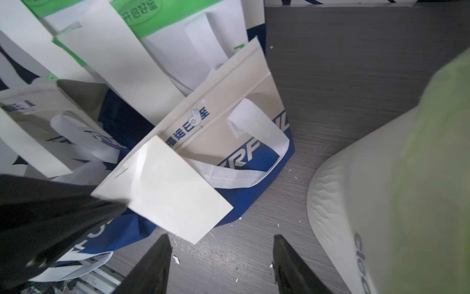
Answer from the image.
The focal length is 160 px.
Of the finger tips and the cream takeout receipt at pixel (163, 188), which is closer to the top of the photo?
the cream takeout receipt at pixel (163, 188)

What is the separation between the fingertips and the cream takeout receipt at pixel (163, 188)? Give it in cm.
9.5 cm

